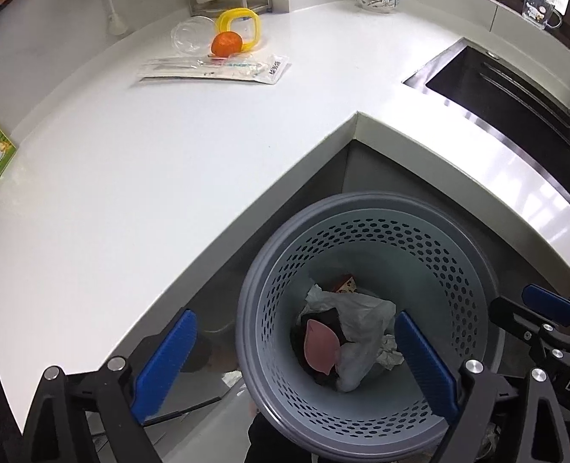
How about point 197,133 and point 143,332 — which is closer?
point 143,332

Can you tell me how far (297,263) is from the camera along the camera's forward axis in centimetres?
29.7

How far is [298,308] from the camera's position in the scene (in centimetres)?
40.4

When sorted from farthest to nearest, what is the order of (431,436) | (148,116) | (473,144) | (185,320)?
(148,116) > (473,144) > (431,436) > (185,320)

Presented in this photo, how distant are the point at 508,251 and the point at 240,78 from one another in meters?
0.356

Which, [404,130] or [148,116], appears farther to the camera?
[148,116]

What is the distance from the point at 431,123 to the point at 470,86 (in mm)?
437

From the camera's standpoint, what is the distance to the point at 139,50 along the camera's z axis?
0.407m

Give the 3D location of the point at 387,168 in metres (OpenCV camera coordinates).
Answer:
(0.116, -0.073, 0.276)

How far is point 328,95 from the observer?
0.240 meters

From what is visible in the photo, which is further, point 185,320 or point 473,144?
point 473,144

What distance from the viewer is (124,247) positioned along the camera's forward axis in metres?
0.172

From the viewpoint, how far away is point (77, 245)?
0.177m

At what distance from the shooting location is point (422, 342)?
0.269 feet

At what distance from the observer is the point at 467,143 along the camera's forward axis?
0.660ft

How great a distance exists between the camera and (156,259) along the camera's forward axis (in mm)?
166

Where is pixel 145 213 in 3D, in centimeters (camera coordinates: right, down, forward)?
(-11.1, -1.5, 18.6)

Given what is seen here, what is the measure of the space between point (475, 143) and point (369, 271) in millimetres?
253

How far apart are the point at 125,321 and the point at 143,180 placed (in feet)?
0.395

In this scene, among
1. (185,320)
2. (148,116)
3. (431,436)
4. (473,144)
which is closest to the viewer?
(185,320)

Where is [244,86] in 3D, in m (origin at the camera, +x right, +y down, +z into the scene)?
(-0.047, -0.162, 0.259)

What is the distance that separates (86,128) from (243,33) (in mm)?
303

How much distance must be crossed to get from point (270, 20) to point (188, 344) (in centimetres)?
55.3
